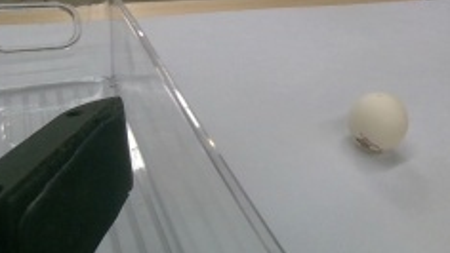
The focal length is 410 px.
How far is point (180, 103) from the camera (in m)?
0.167
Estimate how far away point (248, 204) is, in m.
0.123
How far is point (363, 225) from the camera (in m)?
0.220
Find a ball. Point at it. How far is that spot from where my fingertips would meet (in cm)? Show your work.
Where the fingertips would meet: pixel (321, 109), depth ≈ 11.2 cm
Ball: pixel (376, 120), depth ≈ 25.8 cm
Forward = object depth − fingertip depth = 25.8 − 11.2 = 14.6 cm
Right of the fingertips ≈ 4.8 cm
Down from the fingertips ≈ 1.6 cm
Straight-line distance = √(forward² + right² + down²) = √(14.6² + 4.8² + 1.6²) = 15.5 cm
